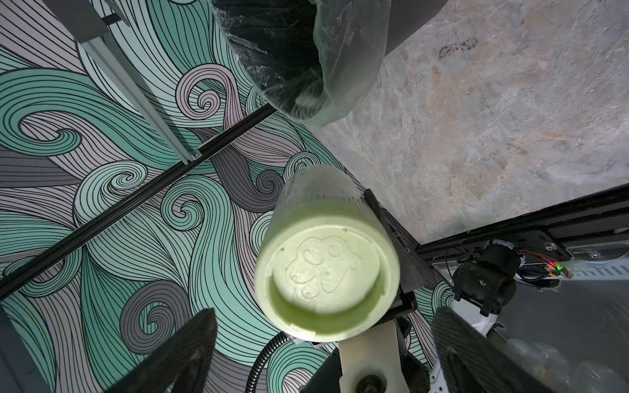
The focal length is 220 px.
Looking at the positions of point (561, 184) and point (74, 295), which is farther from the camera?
point (74, 295)

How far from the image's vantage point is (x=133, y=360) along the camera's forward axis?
1.940 feet

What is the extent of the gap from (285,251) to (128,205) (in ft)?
2.728

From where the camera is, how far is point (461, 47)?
12.79 inches

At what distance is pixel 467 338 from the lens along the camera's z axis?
0.248 feet

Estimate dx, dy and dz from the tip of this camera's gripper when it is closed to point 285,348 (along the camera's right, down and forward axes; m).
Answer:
(-0.103, 0.378, 0.559)

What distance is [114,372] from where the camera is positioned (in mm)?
578

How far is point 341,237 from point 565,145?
38.4cm

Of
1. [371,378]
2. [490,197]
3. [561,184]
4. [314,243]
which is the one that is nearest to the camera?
[314,243]

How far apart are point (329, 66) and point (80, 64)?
1.697ft

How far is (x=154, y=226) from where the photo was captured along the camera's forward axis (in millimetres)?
701

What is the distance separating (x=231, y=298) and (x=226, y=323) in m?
0.063

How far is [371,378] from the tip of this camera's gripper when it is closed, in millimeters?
86

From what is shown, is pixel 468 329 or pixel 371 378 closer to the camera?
pixel 468 329

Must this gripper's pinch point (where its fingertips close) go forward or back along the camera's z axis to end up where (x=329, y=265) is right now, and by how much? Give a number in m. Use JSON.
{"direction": "forward", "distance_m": 0.024}

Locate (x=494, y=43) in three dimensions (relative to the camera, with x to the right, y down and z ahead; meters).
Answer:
(0.232, -0.189, 0.295)

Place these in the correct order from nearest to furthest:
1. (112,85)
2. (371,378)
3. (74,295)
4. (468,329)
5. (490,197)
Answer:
(468,329), (371,378), (490,197), (112,85), (74,295)

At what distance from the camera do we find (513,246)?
1.442 ft

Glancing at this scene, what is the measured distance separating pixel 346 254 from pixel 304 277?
1.04 inches

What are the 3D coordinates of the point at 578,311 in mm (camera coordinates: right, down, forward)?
(504, 215, 431)

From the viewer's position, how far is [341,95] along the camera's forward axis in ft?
0.655

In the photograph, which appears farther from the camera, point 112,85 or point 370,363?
point 112,85

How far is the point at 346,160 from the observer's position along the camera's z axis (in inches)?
29.08

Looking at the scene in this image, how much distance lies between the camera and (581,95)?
264mm

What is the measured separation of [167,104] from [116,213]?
0.377 meters

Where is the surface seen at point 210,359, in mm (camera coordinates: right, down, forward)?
(-48, 67, 96)

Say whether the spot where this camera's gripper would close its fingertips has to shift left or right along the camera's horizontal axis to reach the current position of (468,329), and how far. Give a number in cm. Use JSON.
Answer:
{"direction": "right", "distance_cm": 5.2}
